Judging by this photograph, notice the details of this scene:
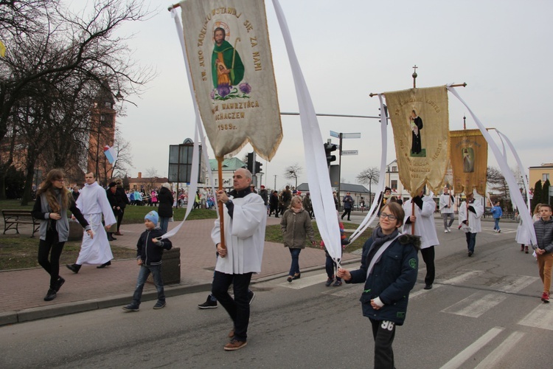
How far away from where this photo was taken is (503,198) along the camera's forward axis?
2482 inches

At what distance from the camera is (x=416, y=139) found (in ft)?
28.6

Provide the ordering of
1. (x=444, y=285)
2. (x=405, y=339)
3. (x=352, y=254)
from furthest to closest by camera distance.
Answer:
1. (x=352, y=254)
2. (x=444, y=285)
3. (x=405, y=339)

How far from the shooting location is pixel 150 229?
621 centimetres

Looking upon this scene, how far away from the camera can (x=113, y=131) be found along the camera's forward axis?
26.3 meters

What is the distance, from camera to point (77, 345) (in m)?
4.66

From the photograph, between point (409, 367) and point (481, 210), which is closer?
point (409, 367)

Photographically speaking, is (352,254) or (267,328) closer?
(267,328)

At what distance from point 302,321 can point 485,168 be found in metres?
7.27

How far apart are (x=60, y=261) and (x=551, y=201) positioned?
45.5 metres

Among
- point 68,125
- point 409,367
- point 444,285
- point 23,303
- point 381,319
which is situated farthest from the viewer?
point 68,125

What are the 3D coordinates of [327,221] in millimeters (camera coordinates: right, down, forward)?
(462, 336, 3820)

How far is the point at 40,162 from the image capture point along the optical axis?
101ft

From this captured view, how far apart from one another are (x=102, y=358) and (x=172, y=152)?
48.8ft

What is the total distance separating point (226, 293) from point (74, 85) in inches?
598

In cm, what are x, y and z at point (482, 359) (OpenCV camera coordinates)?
(214, 181, 440)

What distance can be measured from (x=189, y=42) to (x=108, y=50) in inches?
533

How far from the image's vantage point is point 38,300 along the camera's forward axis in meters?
6.06

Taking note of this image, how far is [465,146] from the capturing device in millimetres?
10648

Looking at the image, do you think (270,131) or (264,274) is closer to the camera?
(270,131)

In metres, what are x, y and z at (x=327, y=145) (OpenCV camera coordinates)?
(1.68, -1.31, 14.10)

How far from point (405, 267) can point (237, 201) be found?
6.55 feet

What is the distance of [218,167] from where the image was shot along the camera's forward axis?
15.5 feet
